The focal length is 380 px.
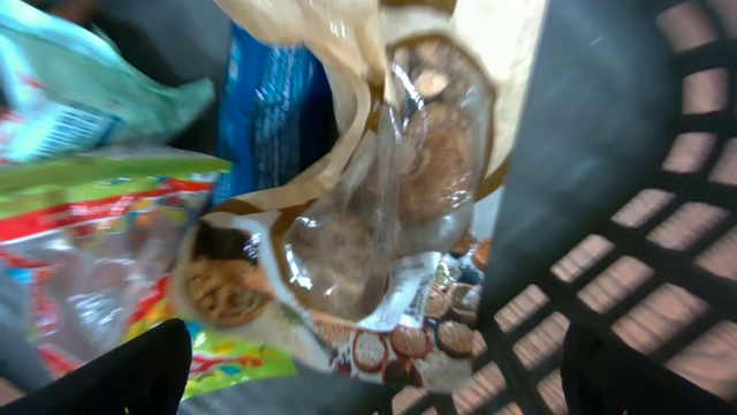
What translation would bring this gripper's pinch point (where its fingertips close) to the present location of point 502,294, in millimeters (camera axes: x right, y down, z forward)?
(84, 20, 140)

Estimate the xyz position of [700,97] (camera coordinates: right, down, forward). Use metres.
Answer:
(0.180, -0.061, 0.202)

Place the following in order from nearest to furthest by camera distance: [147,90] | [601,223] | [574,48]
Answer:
[147,90], [574,48], [601,223]

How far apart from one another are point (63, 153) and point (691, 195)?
0.320 m

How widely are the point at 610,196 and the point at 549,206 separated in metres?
0.035

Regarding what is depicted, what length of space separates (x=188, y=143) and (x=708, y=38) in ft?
0.927

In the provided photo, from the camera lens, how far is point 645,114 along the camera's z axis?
0.206m

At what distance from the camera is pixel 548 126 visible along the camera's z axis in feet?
0.685

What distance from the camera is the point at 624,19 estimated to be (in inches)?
7.67

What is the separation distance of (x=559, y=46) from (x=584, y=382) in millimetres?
179

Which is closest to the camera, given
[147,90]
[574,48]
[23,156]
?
[23,156]

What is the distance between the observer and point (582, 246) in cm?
22.5

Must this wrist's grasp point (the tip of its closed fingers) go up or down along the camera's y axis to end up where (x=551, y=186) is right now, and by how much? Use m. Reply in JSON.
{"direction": "up", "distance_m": 0.047}

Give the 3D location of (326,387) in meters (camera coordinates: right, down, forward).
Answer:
(-0.026, 0.107, 0.222)

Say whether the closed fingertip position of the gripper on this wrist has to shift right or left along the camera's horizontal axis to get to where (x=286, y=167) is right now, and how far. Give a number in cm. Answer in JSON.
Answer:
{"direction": "left", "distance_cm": 4.0}

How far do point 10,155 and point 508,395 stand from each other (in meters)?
0.288

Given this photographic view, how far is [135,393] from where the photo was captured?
7.3cm

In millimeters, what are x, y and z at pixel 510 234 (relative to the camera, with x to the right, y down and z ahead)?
(85, 15, 227)

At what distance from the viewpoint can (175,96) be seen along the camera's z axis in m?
0.186

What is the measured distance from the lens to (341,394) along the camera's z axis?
0.223 meters

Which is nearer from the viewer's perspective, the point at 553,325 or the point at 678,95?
the point at 678,95

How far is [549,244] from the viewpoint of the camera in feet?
0.744

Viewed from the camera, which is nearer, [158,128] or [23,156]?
[23,156]

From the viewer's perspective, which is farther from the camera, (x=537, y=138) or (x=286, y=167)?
(x=537, y=138)

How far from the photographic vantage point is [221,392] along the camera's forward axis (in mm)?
226

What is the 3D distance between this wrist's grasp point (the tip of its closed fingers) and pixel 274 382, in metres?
0.155

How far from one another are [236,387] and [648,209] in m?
0.267
